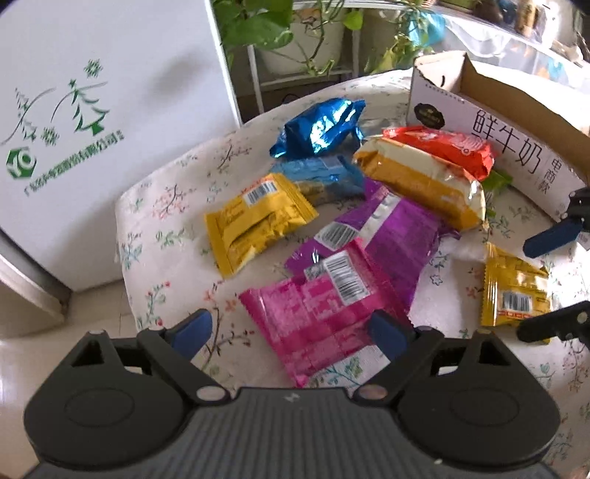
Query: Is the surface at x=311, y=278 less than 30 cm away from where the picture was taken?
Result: yes
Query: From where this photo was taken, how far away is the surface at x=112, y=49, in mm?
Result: approx. 199 mm
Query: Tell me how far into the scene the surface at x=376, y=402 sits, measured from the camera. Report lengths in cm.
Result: approx. 5.4 cm
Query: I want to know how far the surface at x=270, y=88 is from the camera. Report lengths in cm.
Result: approx. 57.3 cm
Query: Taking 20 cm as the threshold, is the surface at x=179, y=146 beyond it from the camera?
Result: yes
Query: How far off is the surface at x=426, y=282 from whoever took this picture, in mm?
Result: approx. 185 mm
